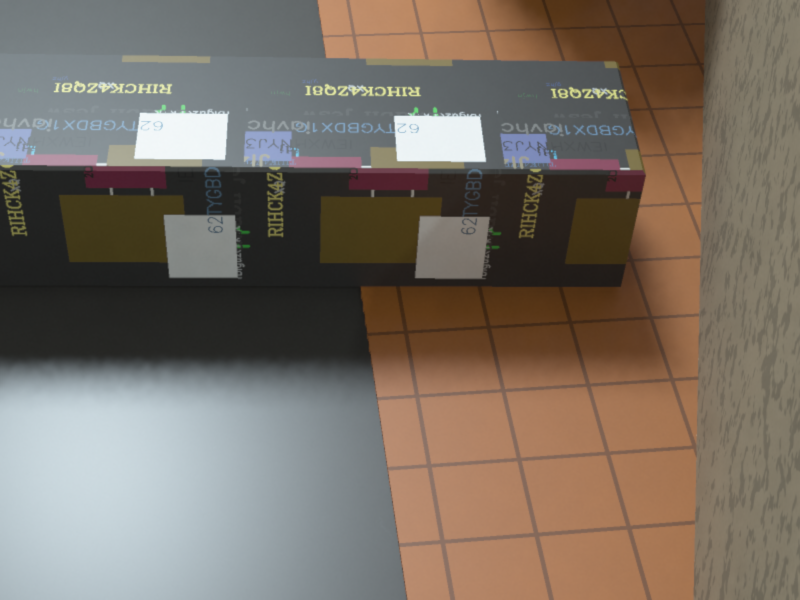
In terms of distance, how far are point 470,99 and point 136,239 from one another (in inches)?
3.37

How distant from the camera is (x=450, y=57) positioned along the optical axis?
418 millimetres

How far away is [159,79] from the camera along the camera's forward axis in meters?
0.342

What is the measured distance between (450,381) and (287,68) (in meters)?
0.086

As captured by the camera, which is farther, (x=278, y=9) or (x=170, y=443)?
(x=278, y=9)

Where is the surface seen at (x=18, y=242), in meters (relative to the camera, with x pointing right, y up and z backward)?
(-0.089, 0.013, -0.334)

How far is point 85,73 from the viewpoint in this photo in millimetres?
343

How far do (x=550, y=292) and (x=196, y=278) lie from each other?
0.282 ft

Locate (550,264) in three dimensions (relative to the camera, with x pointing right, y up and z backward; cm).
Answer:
(3.6, 0.9, -34.7)

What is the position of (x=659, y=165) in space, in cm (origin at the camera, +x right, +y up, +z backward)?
(7.0, 3.6, -38.8)

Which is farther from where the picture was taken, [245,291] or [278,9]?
[278,9]

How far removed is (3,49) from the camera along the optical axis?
41.2cm

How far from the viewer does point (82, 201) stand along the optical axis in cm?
32.6

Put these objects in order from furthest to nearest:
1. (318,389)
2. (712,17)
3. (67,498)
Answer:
(712,17) > (318,389) > (67,498)

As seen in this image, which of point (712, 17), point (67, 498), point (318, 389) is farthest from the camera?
point (712, 17)

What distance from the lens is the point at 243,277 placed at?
345 millimetres

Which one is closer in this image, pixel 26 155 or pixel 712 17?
pixel 26 155

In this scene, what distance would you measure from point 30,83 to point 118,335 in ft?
0.207

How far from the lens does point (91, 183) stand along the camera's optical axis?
322 millimetres

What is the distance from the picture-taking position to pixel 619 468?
315mm

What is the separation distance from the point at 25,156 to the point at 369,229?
7.9 cm

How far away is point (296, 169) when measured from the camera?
322 millimetres

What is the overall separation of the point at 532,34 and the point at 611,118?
0.095 m
